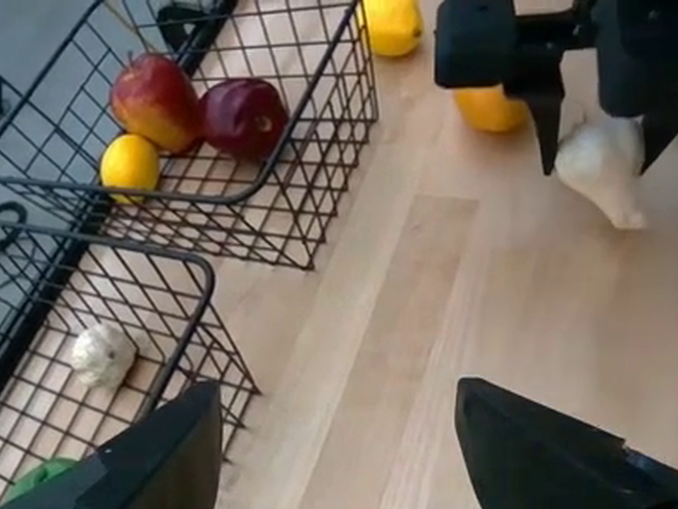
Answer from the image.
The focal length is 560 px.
Answer with the object that is smaller in real life, the red apple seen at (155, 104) or the whitish bulb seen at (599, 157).
the whitish bulb
To get to the whitish bulb in this view, which way must the lemon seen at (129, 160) slide, left or right?
right
Getting the whitish bulb to the red apple means moving it which way on screen, right or left?
left
The lemon stays put while the whitish bulb is moved to it. Is that move closer to the camera or farther from the camera?
farther
The whitish bulb is fixed. To meet it, should the red apple go farther from the camera or closer to the camera? Reply with one of those two words.
closer
